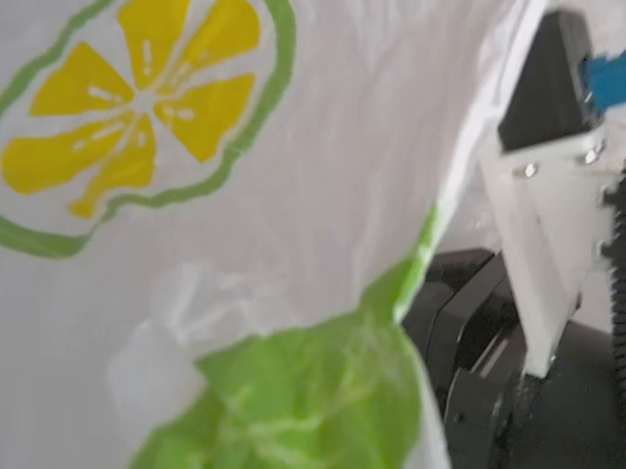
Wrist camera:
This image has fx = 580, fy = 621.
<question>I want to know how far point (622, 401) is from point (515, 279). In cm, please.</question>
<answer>Somewhere around 4.4 cm.</answer>
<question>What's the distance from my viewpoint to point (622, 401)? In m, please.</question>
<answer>Point (622, 401) sits about 0.148 m away.</answer>
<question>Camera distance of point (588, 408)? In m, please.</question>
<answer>0.153 m, roughly.</answer>
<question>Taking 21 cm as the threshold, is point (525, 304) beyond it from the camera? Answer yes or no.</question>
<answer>no</answer>
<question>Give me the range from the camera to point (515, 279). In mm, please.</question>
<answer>Looks like 150 mm.</answer>
